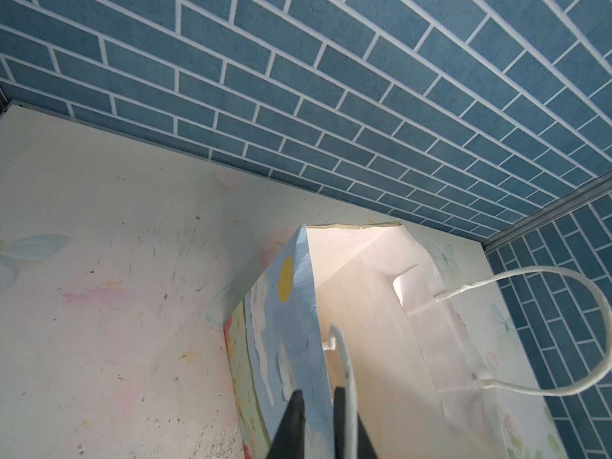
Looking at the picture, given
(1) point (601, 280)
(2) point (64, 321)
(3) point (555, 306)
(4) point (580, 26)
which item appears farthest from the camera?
(3) point (555, 306)

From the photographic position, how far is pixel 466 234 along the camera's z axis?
82.6 centimetres

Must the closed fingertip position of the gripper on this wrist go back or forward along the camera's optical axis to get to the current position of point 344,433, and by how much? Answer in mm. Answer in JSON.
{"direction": "back", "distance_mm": 23}

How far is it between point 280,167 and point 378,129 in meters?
0.215

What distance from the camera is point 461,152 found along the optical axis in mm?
559

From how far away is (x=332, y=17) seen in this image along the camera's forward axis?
0.367 meters

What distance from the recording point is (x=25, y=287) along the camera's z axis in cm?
31.2

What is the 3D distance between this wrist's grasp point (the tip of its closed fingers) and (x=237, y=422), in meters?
0.304

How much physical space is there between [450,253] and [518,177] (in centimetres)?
24.5

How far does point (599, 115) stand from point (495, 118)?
0.669 ft

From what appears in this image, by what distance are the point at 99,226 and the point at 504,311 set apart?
39.37 inches

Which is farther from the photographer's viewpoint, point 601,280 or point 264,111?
point 601,280

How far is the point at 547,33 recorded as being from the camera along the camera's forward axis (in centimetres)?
38.4

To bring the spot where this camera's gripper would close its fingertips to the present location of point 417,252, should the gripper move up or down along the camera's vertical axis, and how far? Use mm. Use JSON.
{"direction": "up", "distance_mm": 41}

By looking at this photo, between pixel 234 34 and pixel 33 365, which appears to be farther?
pixel 234 34

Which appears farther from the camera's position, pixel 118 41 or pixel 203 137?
pixel 203 137

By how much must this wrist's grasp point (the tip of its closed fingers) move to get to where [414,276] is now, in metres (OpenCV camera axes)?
(0.081, -0.023, 0.104)

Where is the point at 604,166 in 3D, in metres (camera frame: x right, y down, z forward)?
(0.724, -0.143, 0.601)

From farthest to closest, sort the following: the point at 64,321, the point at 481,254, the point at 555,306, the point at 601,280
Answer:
the point at 481,254
the point at 555,306
the point at 601,280
the point at 64,321

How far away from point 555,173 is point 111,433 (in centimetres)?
96.1

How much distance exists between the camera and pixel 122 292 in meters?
0.348

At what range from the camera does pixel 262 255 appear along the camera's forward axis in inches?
18.24

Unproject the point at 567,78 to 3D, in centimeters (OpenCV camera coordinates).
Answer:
(44.3, -23.8, 43.4)

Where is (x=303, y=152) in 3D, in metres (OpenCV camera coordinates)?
(-0.003, -0.146, 0.548)

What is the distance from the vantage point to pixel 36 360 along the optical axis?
0.930ft

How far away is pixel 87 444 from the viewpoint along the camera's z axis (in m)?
0.265

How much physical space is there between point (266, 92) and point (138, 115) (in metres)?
0.222
